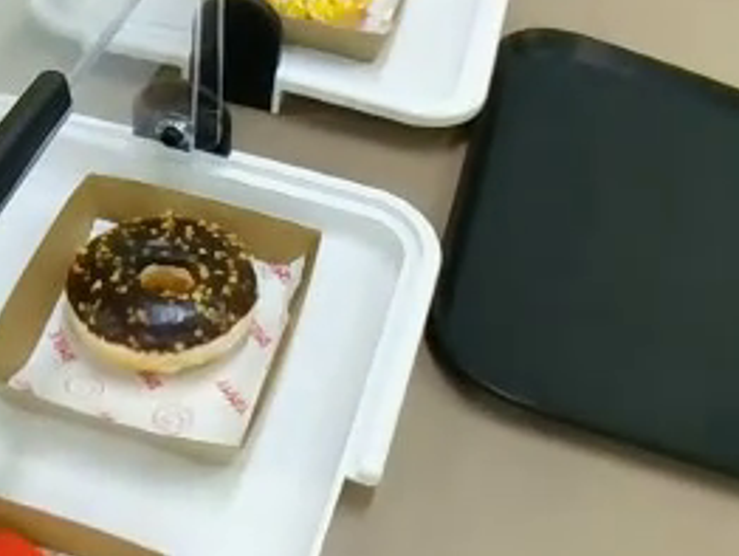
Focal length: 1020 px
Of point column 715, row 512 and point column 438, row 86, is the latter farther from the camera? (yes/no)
yes
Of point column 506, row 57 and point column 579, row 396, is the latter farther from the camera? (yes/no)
no
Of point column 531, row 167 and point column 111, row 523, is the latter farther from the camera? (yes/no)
no
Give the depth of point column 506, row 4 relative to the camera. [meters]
Somewhere near 0.775 m.
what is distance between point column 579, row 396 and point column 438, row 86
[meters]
I get 0.243 m.
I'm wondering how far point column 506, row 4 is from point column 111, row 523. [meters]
0.521 m or so.
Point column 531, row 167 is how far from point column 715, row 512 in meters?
They're about 0.247 m apart.
